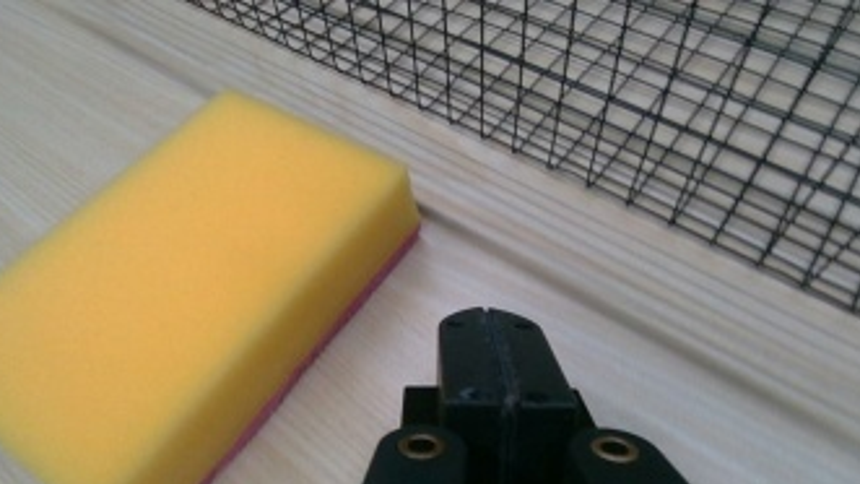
Q: At which pixel can you see the basket, and how far away, in mm?
A: <713, 118>, 187 millimetres
Q: Would you mind estimating how wide the sponge at pixel <172, 292> is, in mm? No need to be exact. Use a full sentence.
A: The real width of the sponge at pixel <172, 292> is roughly 73 millimetres.
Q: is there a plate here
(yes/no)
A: no
